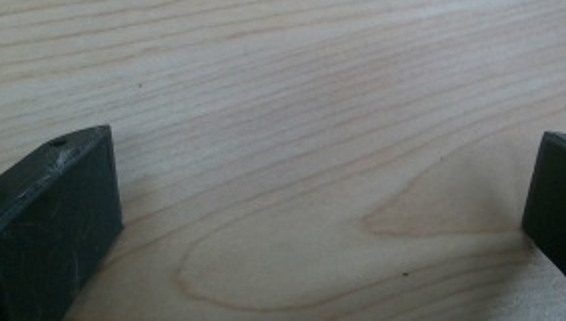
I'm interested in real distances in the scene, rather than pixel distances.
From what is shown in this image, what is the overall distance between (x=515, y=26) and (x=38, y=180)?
11.9 cm

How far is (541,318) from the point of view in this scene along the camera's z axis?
0.305 feet

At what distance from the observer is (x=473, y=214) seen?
99 mm

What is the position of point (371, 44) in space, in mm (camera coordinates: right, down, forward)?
(23, -31, 112)

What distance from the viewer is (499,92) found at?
10.9cm

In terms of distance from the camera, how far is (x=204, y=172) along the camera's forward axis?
0.100m

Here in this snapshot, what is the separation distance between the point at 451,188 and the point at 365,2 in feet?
0.179

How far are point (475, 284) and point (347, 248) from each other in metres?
0.028

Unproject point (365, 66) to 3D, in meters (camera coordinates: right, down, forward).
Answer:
(0.021, -0.024, 0.110)

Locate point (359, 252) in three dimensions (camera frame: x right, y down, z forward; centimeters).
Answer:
(1.7, 2.0, 9.6)

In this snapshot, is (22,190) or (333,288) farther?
(333,288)

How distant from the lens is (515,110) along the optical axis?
107mm

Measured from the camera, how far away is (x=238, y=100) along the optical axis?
0.348 ft

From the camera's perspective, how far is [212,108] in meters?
0.105

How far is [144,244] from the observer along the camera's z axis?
0.095 meters

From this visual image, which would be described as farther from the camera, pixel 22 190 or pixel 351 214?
pixel 351 214

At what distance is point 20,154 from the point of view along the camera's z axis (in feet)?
0.326

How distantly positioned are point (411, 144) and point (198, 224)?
0.053 metres

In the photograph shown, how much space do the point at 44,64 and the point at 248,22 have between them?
0.175ft

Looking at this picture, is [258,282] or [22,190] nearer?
[22,190]
